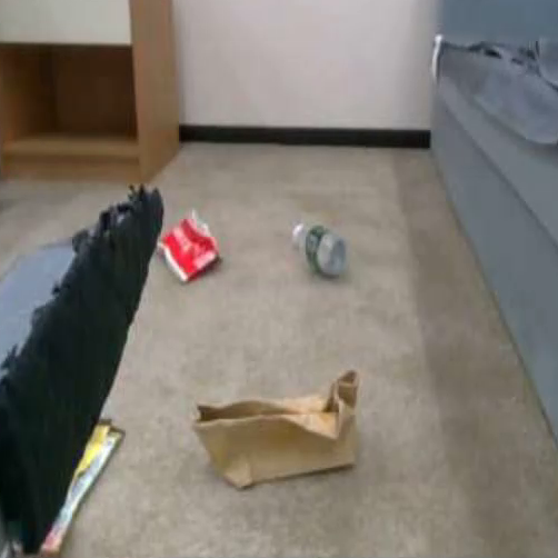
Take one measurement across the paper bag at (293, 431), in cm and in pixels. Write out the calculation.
Real span ~ 17.0 cm
Edge pixels: (206, 451), (356, 417)
Span in pixels = sqrt((356 - 206)**2 + (451 - 417)**2) = 154 px
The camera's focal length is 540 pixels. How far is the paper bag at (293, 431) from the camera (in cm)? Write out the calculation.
Distance from the camera = focal length * real span / span in pixels = 540 * 17.0 / 154 = 59.6 cm
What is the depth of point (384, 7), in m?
1.721
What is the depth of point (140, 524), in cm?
54.8
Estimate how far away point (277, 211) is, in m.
1.303
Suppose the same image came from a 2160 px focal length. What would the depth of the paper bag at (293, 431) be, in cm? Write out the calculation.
Distance from the camera = focal length * real span / span in pixels = 2160 * 17.0 / 154 = 238.4 cm
